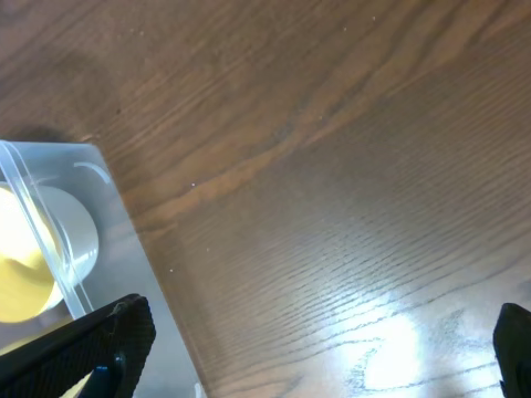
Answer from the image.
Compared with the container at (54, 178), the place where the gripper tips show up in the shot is lower.
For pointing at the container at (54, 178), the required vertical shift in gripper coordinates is down.
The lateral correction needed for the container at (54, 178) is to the left.
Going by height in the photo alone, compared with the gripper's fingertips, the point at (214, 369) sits lower.
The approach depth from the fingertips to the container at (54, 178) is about 7.0 inches.
